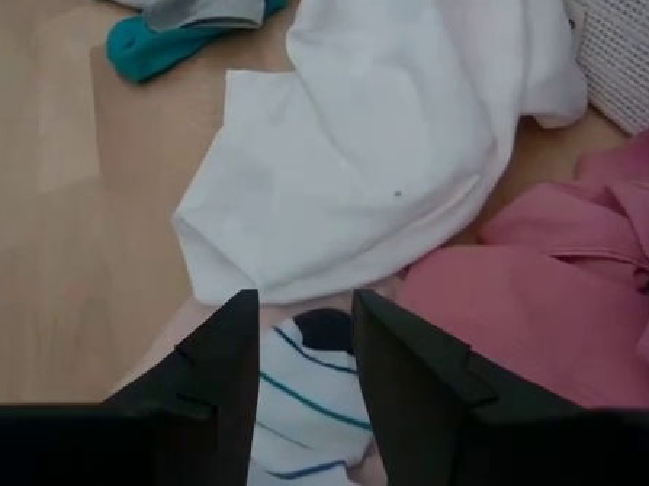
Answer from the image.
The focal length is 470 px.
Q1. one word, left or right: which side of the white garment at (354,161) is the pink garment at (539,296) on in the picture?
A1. right

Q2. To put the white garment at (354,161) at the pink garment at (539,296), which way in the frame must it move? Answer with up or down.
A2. down

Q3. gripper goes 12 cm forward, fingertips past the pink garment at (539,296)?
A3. yes

